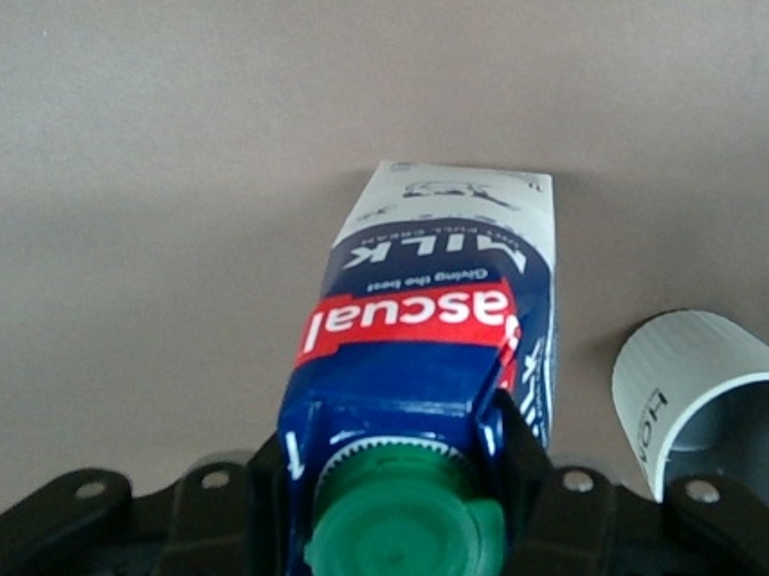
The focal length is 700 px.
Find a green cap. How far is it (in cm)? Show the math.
Pixel: (406, 539)
Edges: (316, 526), (503, 526)
Apparent size = 503 - 316 = 187 px
Actual size ≈ 3.3 cm
Distance = focal length · actual size / apparent size = 700 · 3.3 / 187 = 12.4 cm
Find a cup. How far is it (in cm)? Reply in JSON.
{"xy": [683, 362], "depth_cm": 28.9}
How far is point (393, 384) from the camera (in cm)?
13.3
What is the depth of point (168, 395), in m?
0.361
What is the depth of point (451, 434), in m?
0.130
